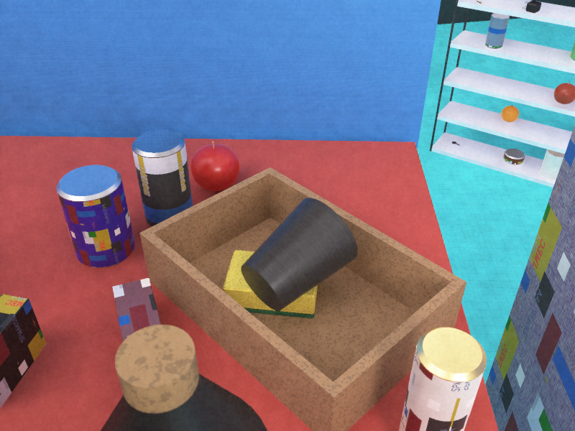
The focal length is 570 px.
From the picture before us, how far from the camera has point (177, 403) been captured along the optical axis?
216 mm

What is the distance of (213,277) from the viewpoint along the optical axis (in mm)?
695

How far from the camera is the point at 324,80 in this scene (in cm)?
92.1

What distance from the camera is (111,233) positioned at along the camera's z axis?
2.243ft

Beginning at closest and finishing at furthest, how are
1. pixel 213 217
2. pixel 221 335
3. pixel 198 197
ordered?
pixel 221 335 < pixel 213 217 < pixel 198 197

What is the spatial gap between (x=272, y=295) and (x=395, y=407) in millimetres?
163

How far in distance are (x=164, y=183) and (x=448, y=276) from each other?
361 mm

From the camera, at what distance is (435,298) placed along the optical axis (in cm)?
56.8

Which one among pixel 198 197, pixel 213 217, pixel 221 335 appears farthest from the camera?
pixel 198 197

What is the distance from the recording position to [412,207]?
814 mm

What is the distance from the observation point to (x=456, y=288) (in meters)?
0.579

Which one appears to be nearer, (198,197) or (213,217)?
(213,217)

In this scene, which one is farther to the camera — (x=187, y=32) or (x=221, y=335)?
(x=187, y=32)

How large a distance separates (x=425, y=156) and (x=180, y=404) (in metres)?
2.439

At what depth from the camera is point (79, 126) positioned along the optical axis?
98.6 centimetres

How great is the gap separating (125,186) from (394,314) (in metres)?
0.447

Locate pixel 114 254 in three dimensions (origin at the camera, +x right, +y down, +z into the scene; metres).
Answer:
(-0.212, 0.048, 0.703)

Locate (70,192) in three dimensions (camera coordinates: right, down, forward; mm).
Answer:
(-247, -26, 651)

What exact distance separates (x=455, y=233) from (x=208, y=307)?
65.84 inches

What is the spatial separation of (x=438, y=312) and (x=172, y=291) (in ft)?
0.966

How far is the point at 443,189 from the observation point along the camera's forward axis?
233.6cm

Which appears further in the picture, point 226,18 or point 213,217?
point 226,18

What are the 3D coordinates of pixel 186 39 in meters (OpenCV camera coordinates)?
(-0.156, -0.273, 0.886)
